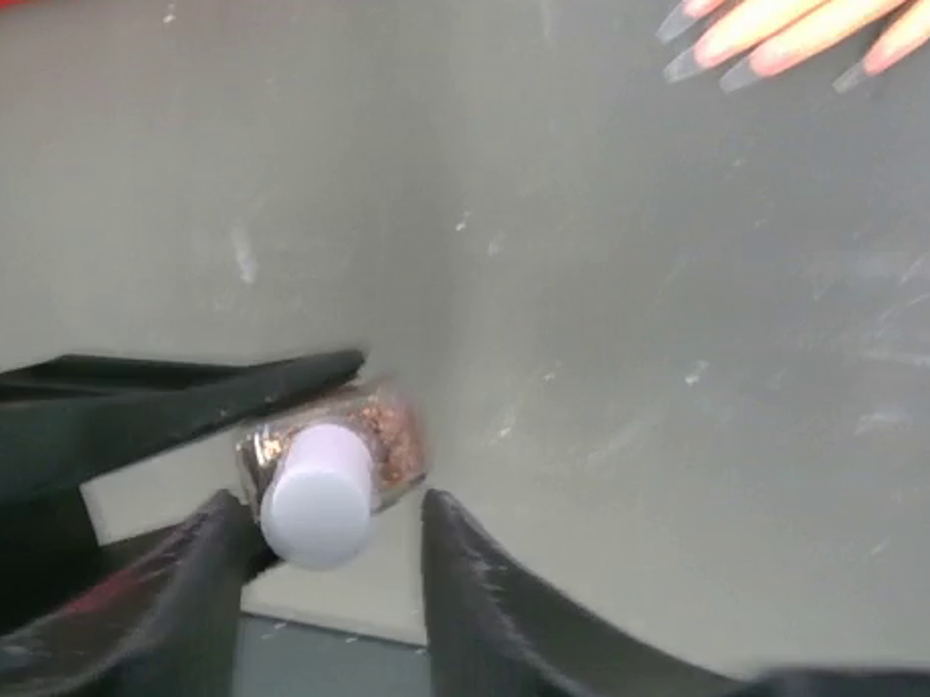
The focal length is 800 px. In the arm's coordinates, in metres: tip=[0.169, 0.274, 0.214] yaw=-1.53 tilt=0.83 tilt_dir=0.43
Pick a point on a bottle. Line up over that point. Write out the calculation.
Bottle: at (324, 463)
Going straight down, the gripper lands at: (523, 393)
Error right in the image: about 0.013 m (as if seen from straight overhead; perspective puts the point's pixel left of the landing spot)
Error up in the image: about 0.015 m (as if seen from straight overhead; perspective puts the point's pixel below the landing spot)
Image right, in the arm's axes = (cos(yaw), sin(yaw)) = (cos(-1.53), sin(-1.53)) = (0.041, -0.999)
Image up, in the arm's axes = (-sin(yaw), cos(yaw)) = (0.999, 0.041)
Move = error right * image right + error up * image up = 0.013 * (0.041, -0.999) + 0.015 * (0.999, 0.041) = (0.016, -0.012) m
Goal = tip + move = (0.169, 0.274) + (0.016, -0.012) = (0.185, 0.262) m
Length of the move = sqrt(0.016^2 + (-0.012)^2) = 0.02000 m
Lined up already (within 0.02 m)? 0.02000 >= 0.02, so no
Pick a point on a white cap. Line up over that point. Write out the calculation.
White cap: at (316, 512)
Going straight down, the gripper lands at: (523, 393)
Error right in the image: about 0.011 m (as if seen from straight overhead; perspective puts the point's pixel left of the landing spot)
Error up in the image: about 0.009 m (as if seen from straight overhead; perspective puts the point's pixel below the landing spot)
Image right, in the arm's axes = (cos(yaw), sin(yaw)) = (cos(-1.53), sin(-1.53)) = (0.041, -0.999)
Image up, in the arm's axes = (-sin(yaw), cos(yaw)) = (0.999, 0.041)
Move = error right * image right + error up * image up = 0.011 * (0.041, -0.999) + 0.009 * (0.999, 0.041) = (0.009, -0.011) m
Goal = tip + move = (0.169, 0.274) + (0.009, -0.011) = (0.178, 0.263) m
Length of the move = sqrt(0.009^2 + (-0.011)^2) = 0.014 m
Lined up already (within 0.02 m)? 0.014 < 0.02, so yes
